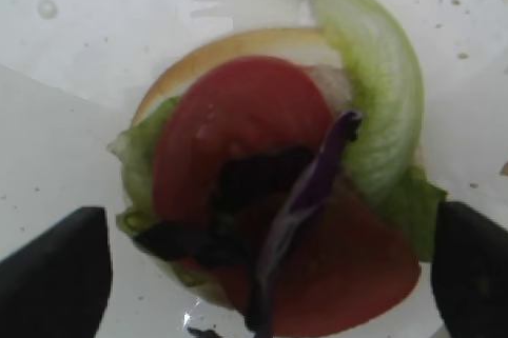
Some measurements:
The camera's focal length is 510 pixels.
Gripper aimed at the tomato slice located at (254, 104), within 0.014 meters?
[A] Yes
[B] No

[B]

how far do the fingers have to go forward to get to the tomato slice located at (254, 104)

0.027 meters

